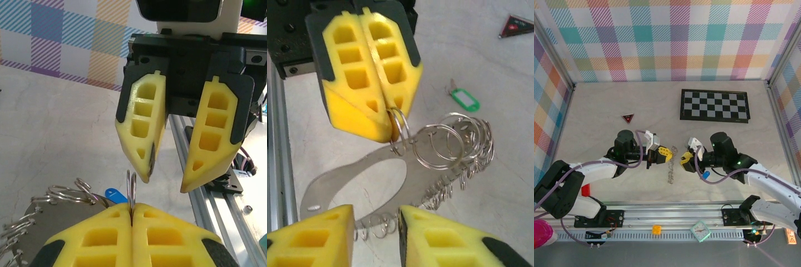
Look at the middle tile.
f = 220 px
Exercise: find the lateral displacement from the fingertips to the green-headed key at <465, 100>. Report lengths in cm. It comes to 13.2 cm to the right.
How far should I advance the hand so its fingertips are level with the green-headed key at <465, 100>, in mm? Roughly 239 mm ahead of the tips.
